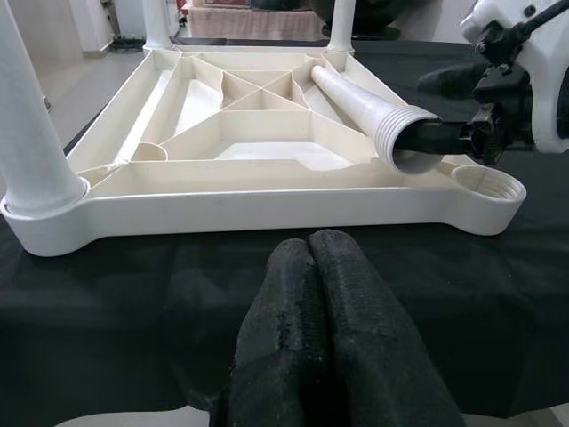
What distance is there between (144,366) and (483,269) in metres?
0.251

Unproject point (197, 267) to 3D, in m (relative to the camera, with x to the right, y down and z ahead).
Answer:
(-0.063, 0.037, 0.250)

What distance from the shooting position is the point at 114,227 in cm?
25.5

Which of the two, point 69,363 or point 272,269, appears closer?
point 272,269

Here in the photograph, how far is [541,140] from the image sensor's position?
8.60 inches

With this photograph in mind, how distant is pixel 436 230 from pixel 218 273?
0.180 metres

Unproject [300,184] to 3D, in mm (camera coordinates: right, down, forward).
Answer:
(11, -26, 308)

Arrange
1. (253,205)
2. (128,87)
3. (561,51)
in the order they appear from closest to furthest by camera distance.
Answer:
(561,51) → (253,205) → (128,87)

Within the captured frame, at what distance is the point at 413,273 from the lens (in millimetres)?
258

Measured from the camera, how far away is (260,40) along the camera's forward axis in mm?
845

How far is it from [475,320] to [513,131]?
0.129 m

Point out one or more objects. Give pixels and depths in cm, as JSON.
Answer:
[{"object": "empty corner socket", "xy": [484, 184], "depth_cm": 30.5}]

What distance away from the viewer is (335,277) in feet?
0.234

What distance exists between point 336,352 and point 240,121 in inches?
14.43

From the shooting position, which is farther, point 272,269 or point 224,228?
point 224,228

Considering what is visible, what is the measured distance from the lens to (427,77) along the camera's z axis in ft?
0.940

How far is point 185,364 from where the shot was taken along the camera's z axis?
0.790 ft

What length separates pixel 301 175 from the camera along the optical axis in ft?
1.009
